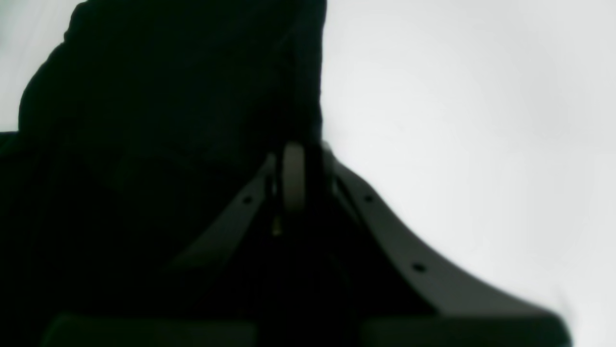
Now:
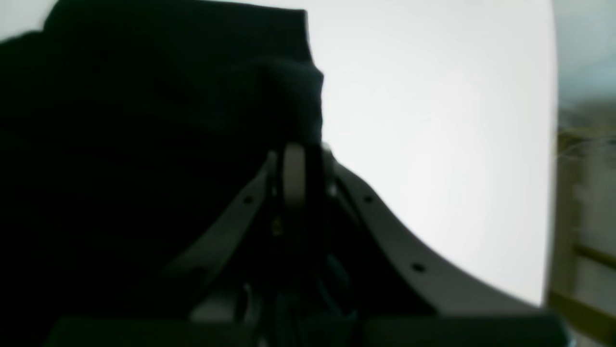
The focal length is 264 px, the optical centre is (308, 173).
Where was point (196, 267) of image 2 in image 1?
on the gripper
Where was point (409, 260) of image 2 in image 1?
on the gripper
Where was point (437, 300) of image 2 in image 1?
on the gripper
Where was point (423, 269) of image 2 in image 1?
on the gripper
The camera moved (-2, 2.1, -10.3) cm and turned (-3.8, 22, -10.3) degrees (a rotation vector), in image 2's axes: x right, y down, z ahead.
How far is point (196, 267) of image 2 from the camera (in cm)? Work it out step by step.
In image 1: it moves with the camera, so can't triangulate
Depth by eye: about 5.7 cm
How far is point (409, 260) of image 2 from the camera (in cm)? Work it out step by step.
In image 1: it moves with the camera, so can't triangulate
Depth by eye: about 5.8 cm
